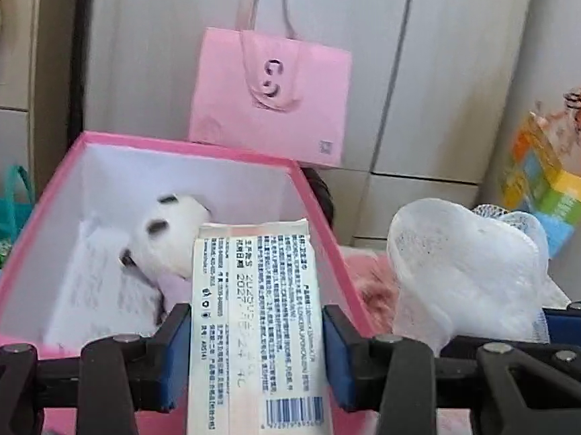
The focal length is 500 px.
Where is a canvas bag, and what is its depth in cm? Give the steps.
Location: (271, 94)
Edges: (201, 49), (350, 73)
Span in pixels = sqrt((350 - 201)**2 + (73 - 49)**2) = 151 px
Actual span ~ 31.4 cm
Depth = focal length * actual span / span in pixels = 500 * 31.4 / 151 = 104.0 cm
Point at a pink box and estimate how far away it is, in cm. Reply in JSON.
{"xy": [111, 176], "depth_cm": 47.1}
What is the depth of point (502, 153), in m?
1.218
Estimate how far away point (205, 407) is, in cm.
12.1
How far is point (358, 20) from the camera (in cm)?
107.6
